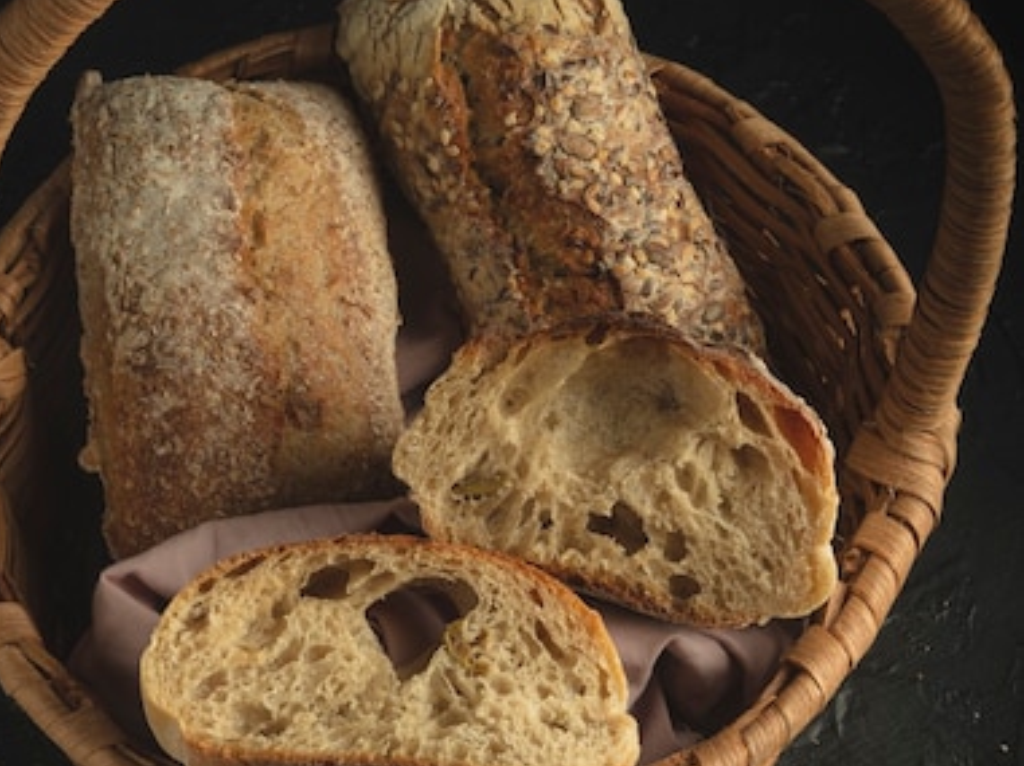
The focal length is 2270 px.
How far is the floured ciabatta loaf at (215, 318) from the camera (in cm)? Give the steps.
Opposite edges: (91, 74), (116, 561)
Physical size ≈ 11.7 cm
Apparent size = √((116 − 91)² + (561 − 74)²) = 488 px
Distance from the camera = focal length × physical size ÷ apparent size = 2270 × 11.7 ÷ 488 = 54.4 cm
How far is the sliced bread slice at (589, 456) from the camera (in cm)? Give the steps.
Opposite edges: (400, 436), (838, 578)
Physical size ≈ 10.3 cm
Apparent size = √((838 − 400)² + (578 − 436)²) = 460 px
Distance from the camera = focal length × physical size ÷ apparent size = 2270 × 10.3 ÷ 460 = 50.8 cm
